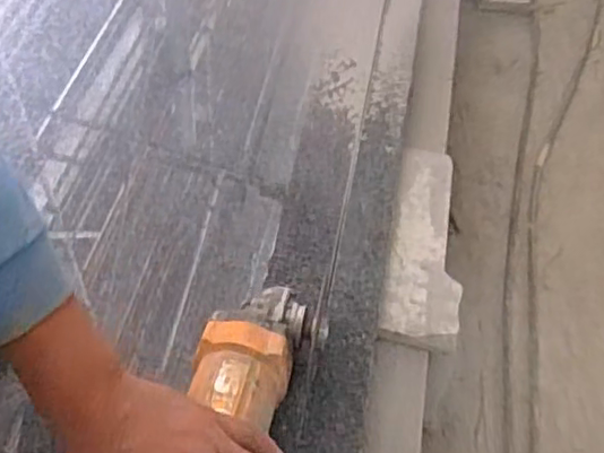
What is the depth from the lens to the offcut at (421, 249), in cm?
69.9
